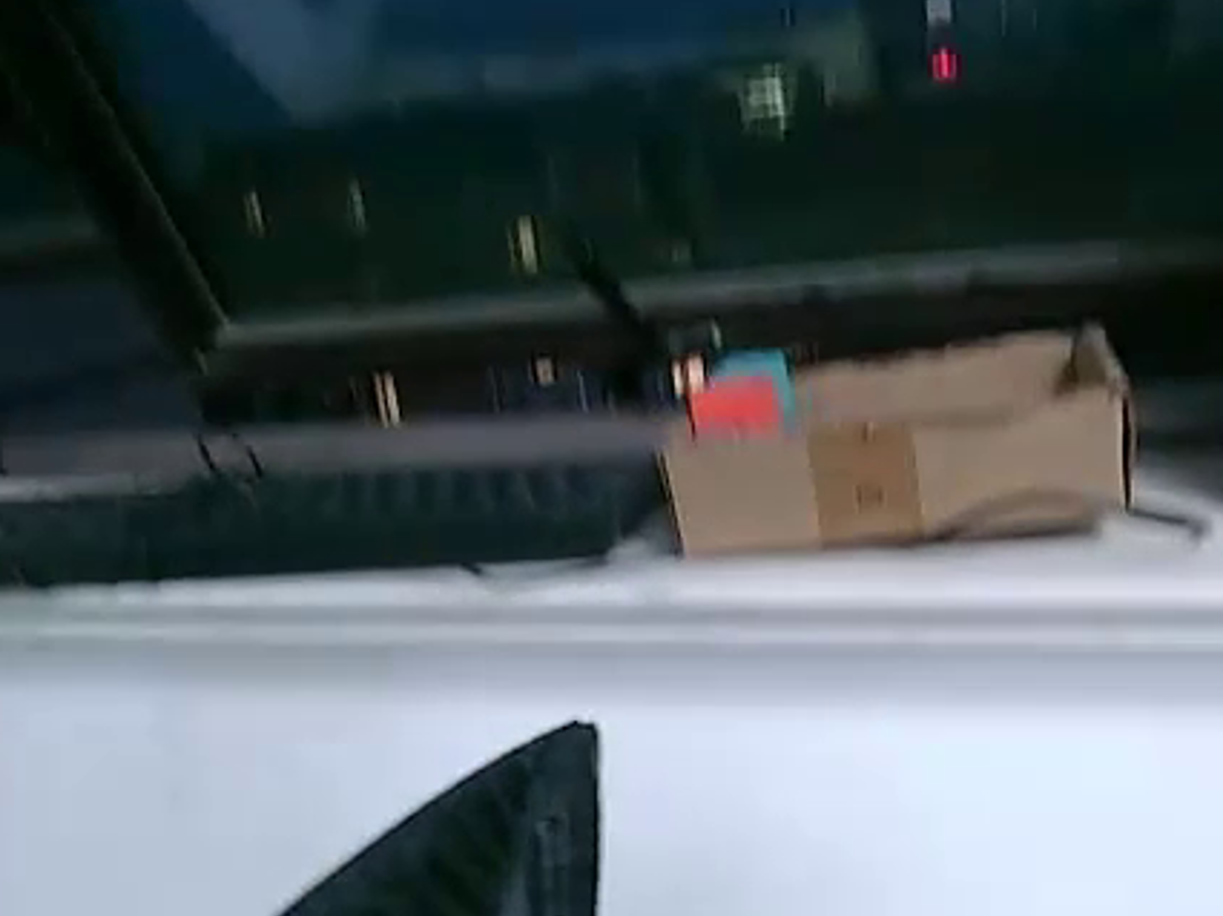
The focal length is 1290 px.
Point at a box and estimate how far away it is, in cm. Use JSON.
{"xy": [1003, 435], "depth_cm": 52.0}
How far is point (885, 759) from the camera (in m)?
0.561
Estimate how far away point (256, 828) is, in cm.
66.9
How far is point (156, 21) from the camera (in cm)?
72.9
